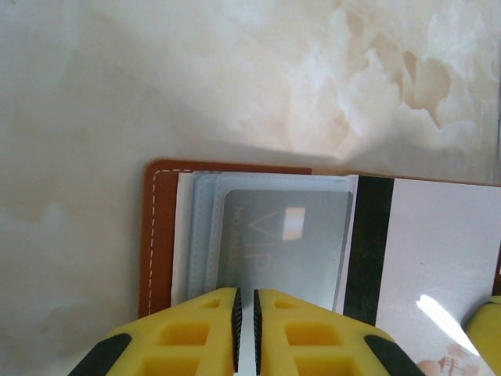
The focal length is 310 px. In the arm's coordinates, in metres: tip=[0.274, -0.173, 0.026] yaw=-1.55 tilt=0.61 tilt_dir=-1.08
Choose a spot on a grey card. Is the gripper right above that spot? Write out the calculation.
Grey card: at (286, 244)
Where the gripper would land: (241, 297)
Offset right in the image ≈ 0.016 m
Offset up in the image ≈ 0.015 m
Image right, in the arm's axes = (cos(yaw), sin(yaw)) = (cos(-1.55), sin(-1.55)) = (0.021, -1.000)
Image up, in the arm's axes = (-sin(yaw), cos(yaw)) = (1.000, 0.021)
Move = offset right · image right + offset up · image up = 0.016 · (0.021, -1.000) + 0.015 · (1.000, 0.021) = (0.015, -0.016) m
Target = tip + move = (0.274, -0.173) + (0.015, -0.016) = (0.289, -0.189) m
Length of the move = √(0.015² + (-0.016)²) = 0.022 m
Lined up (within 0.02 m)? 0.022 ≥ 0.02, so no
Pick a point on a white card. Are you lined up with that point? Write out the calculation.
White card: at (438, 244)
Where the gripper would land: (241, 297)
Offset right in the image ≈ 0.070 m
Offset up in the image ≈ 0.011 m
Image right, in the arm's axes = (cos(yaw), sin(yaw)) = (cos(-1.55), sin(-1.55)) = (0.021, -1.000)
Image up, in the arm's axes = (-sin(yaw), cos(yaw)) = (1.000, 0.021)
Move = offset right · image right + offset up · image up = 0.070 · (0.021, -1.000) + 0.011 · (1.000, 0.021) = (0.012, -0.070) m
Target = tip + move = (0.274, -0.173) + (0.012, -0.070) = (0.286, -0.243) m
Length of the move = √(0.012² + (-0.070)²) = 0.071 m
Lined up (within 0.02 m)? 0.071 ≥ 0.02, so no
